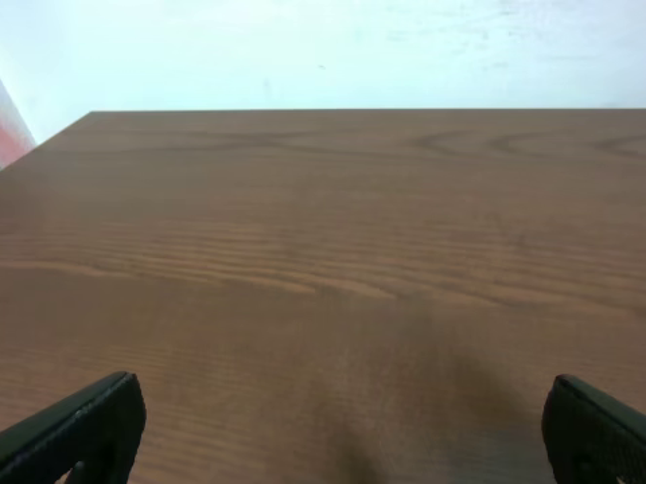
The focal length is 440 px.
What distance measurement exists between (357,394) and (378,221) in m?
0.177

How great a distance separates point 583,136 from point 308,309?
385 millimetres

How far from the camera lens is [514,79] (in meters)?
0.557

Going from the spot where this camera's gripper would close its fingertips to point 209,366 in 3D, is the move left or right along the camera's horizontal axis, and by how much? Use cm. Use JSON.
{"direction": "left", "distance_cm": 7.8}

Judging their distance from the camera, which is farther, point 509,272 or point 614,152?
point 614,152

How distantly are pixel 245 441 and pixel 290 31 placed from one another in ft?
1.708

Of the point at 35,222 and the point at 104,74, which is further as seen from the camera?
the point at 104,74

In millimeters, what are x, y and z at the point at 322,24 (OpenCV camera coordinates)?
(0, -286, 573)

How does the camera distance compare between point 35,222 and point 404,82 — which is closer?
point 35,222

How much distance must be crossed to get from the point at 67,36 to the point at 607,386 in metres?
0.793

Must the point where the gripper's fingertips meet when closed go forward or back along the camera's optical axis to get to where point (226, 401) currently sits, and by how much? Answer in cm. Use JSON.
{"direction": "forward", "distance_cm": 17.6}

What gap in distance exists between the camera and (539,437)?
23.0 centimetres

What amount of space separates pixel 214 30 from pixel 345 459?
57.8 centimetres

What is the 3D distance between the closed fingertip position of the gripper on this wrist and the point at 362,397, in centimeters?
17.8

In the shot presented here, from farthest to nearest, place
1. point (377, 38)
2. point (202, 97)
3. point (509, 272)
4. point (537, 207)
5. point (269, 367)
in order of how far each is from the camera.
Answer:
point (202, 97) > point (377, 38) > point (537, 207) > point (509, 272) > point (269, 367)

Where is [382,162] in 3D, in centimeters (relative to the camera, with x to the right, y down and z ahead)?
(6.7, -8.9, 48.2)

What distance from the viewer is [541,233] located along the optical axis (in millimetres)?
361

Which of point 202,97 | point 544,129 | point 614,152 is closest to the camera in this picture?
point 614,152

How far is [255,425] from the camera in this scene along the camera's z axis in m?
0.256

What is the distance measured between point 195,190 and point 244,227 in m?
0.100

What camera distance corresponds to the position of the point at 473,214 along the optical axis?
1.284ft

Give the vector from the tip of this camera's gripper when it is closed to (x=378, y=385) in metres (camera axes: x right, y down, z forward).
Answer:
(0.032, 0.054, 0.172)

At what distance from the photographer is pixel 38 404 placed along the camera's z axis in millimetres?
284

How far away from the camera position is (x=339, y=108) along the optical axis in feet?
2.064

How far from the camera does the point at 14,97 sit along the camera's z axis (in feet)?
2.472

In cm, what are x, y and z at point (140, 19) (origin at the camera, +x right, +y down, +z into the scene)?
(-25.7, -31.4, 62.3)

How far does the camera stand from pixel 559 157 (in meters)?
0.451
